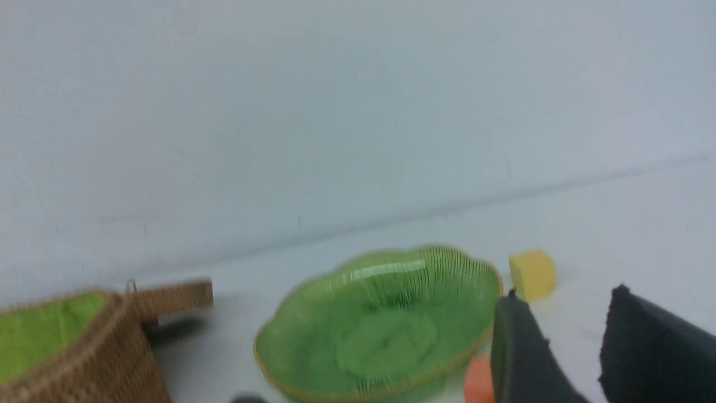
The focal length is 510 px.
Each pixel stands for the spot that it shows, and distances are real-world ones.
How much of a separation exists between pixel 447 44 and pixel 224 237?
499 millimetres

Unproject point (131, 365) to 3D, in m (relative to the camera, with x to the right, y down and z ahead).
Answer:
(-0.215, 0.141, 0.463)

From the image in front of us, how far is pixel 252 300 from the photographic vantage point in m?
0.689

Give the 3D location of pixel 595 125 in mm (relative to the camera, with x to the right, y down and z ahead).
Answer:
(346, -130, 780)

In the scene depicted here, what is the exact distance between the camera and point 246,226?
0.892 m

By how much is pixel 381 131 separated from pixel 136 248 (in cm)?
49.7

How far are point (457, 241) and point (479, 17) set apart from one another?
12.96 inches

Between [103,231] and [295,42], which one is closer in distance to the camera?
[295,42]

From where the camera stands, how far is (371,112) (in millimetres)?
802

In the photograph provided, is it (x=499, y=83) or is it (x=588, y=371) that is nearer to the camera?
(x=588, y=371)

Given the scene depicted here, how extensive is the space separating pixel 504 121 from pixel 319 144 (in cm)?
29.7

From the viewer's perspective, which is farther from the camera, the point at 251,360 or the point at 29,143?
the point at 29,143

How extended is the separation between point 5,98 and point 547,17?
2.854 ft

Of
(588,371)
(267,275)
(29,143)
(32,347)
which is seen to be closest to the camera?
(588,371)

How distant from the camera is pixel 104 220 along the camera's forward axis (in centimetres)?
91.3

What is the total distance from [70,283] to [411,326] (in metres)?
0.748

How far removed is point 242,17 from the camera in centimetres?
76.3

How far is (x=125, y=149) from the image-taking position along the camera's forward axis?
860 millimetres

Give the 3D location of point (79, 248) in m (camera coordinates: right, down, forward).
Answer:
(-0.531, 0.070, 0.937)

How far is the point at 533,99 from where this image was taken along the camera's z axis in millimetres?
775

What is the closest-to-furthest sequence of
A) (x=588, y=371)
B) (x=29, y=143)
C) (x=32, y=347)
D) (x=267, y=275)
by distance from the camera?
(x=588, y=371), (x=32, y=347), (x=267, y=275), (x=29, y=143)

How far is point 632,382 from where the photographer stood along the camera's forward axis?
0.330ft

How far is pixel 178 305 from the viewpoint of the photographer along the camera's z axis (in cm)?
59.2
